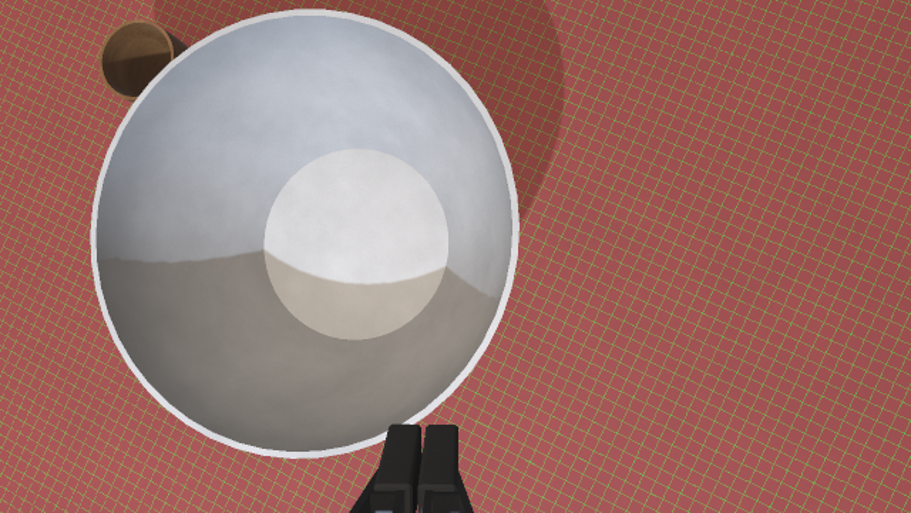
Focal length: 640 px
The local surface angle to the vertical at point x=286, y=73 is 24°.
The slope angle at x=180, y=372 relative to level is 74°.
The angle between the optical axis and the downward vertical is 9°.
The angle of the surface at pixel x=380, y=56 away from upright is 18°.
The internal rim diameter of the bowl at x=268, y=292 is 0.225m.
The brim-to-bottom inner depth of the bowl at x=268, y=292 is 0.102m.
